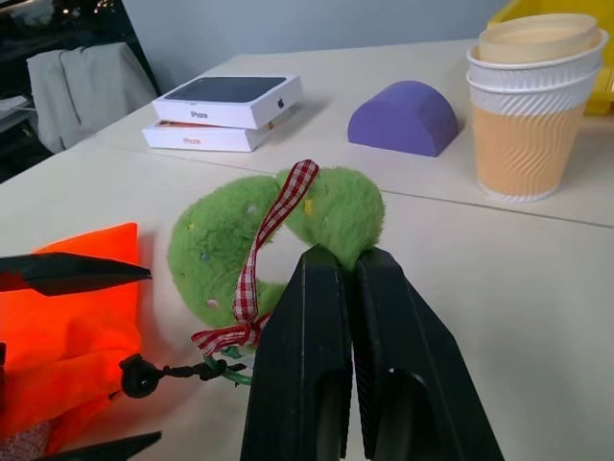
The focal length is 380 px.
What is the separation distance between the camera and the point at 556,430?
0.499ft

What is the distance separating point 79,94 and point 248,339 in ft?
4.38

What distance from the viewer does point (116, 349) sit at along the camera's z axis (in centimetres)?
24.0

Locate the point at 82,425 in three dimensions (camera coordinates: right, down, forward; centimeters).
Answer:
(-12.2, 10.9, 20.7)

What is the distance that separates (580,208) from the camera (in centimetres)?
24.4

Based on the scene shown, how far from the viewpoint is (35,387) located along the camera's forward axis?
0.19m

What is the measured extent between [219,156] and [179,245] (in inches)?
14.42

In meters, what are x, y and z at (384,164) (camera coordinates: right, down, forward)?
(0.075, -0.058, 0.346)

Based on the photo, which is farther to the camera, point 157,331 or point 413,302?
point 157,331

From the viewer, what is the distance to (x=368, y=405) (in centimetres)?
6.5

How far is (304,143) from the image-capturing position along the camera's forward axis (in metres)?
0.42

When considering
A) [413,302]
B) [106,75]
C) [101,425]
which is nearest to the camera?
[413,302]

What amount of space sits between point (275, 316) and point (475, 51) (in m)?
0.27

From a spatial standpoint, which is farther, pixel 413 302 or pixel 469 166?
pixel 469 166

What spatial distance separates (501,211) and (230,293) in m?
0.23

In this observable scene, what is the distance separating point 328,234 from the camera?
92 mm

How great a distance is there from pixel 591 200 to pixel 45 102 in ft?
4.58

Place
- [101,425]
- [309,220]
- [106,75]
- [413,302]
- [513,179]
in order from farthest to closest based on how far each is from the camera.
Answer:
[106,75] → [513,179] → [101,425] → [309,220] → [413,302]

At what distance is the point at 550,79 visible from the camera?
228 millimetres

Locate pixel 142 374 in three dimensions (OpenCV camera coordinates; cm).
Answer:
(-7.2, 6.6, 16.9)

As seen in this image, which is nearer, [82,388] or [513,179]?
[82,388]

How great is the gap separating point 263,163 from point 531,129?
250 millimetres

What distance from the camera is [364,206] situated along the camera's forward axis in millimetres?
92
